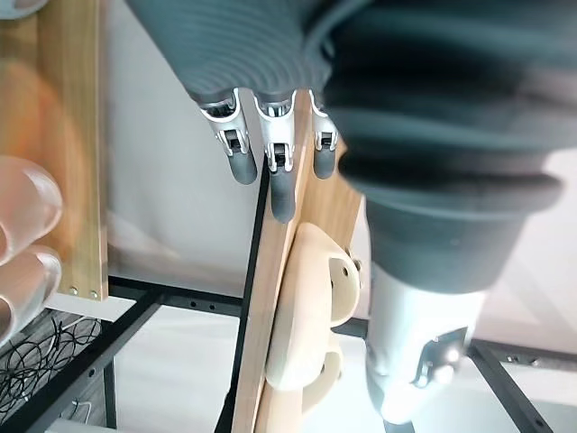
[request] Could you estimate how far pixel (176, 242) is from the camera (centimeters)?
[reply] 40.8
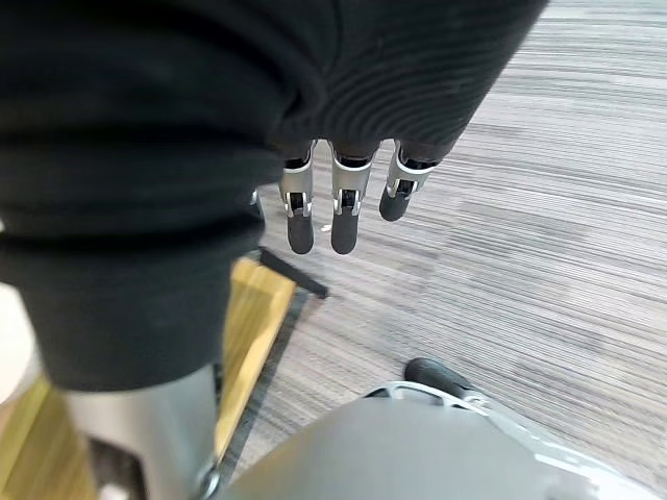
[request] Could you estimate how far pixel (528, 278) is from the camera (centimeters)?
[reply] 51.0
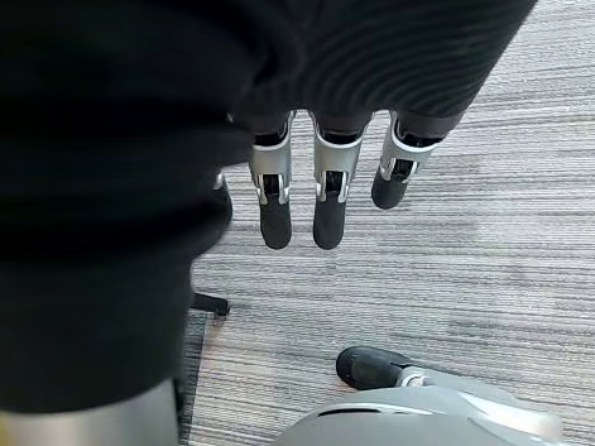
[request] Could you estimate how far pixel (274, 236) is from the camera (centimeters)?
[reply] 16.9
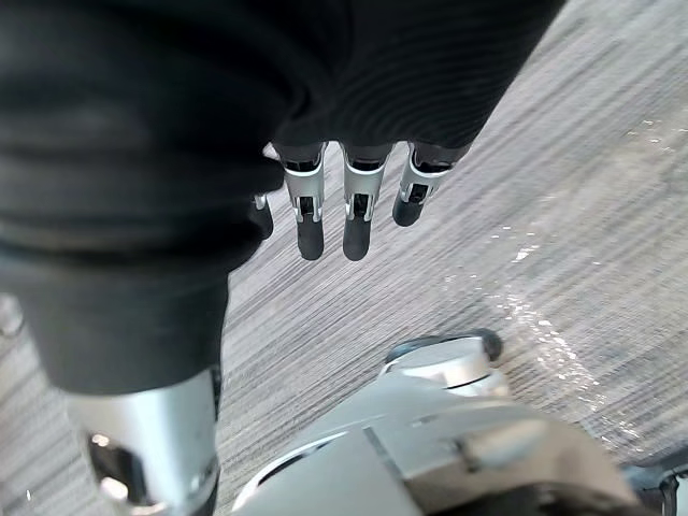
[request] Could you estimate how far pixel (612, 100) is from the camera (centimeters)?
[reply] 45.8
